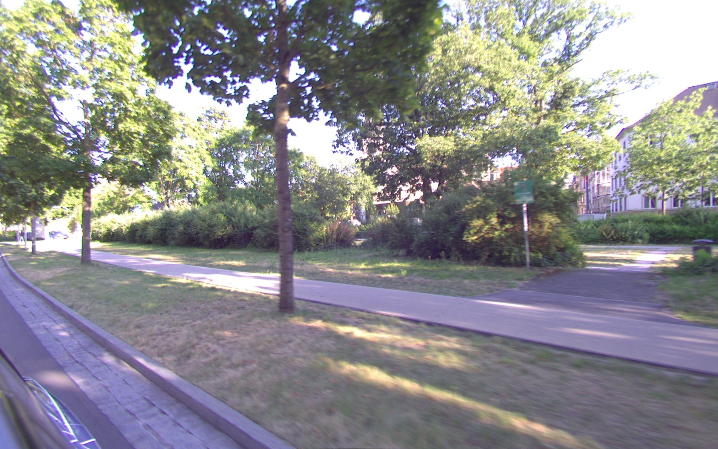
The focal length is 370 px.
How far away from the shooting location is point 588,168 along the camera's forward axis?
34.2 metres

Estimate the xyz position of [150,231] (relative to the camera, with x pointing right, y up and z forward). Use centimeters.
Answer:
(-1285, -51, 2362)

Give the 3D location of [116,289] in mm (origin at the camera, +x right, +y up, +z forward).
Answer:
(-5633, -1539, 8871)

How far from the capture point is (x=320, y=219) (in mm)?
15427

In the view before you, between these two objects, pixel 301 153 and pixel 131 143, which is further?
pixel 301 153

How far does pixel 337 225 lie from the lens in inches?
605

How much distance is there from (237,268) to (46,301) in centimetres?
575

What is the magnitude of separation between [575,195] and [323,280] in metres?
6.27

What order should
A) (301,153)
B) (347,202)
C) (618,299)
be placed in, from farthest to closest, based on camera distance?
(347,202)
(301,153)
(618,299)

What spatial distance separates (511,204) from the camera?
8896 millimetres

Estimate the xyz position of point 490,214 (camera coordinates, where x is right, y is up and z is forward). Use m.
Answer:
(3.27, 0.20, 8.88)

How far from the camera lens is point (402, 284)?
8.14 m

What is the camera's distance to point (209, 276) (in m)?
10.8

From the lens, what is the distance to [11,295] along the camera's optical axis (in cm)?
932

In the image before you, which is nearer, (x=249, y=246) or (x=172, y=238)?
(x=249, y=246)

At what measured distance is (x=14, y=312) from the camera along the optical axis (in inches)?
282

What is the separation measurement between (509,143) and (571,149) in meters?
5.46

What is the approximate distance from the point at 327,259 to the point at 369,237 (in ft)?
6.08

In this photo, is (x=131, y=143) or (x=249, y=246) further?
(x=249, y=246)

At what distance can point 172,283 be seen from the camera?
9485 mm

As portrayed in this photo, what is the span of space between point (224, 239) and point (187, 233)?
4184mm

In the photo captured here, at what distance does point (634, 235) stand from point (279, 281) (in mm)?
21854

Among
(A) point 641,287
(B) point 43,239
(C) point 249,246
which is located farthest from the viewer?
(B) point 43,239
